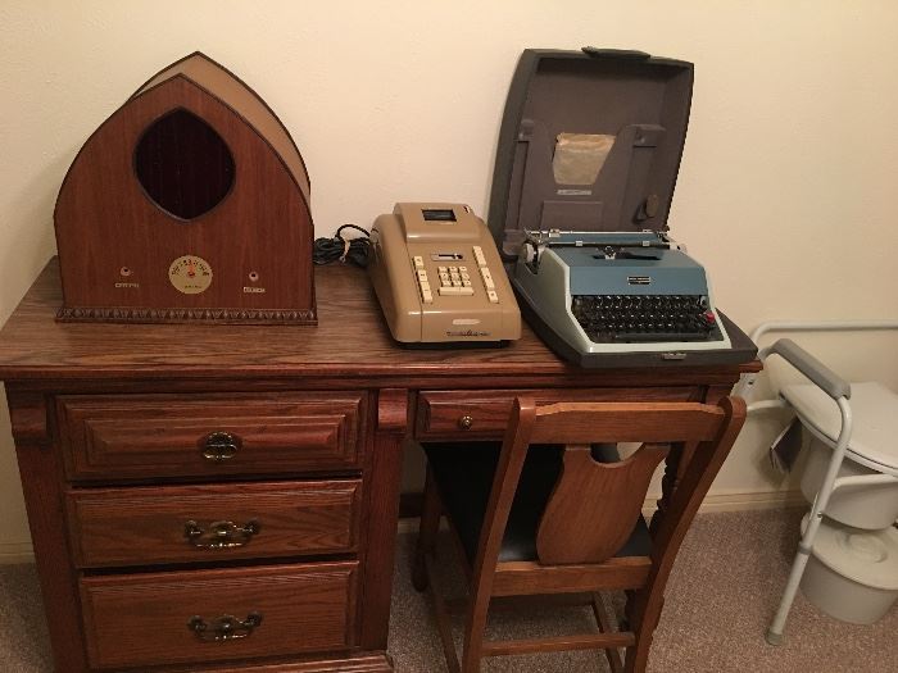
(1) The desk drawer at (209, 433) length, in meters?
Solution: About 0.449 m, I think.
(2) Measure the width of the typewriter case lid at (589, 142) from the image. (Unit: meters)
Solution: Approximately 0.384 m.
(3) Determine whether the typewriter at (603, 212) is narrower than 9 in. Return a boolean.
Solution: false
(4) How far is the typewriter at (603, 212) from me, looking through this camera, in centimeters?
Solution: 214.1 cm or so.
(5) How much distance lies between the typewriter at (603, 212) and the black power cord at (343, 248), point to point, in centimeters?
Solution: Close to 46.6 cm.
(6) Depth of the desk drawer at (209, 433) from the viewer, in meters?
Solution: Somewhere near 1.798 m.
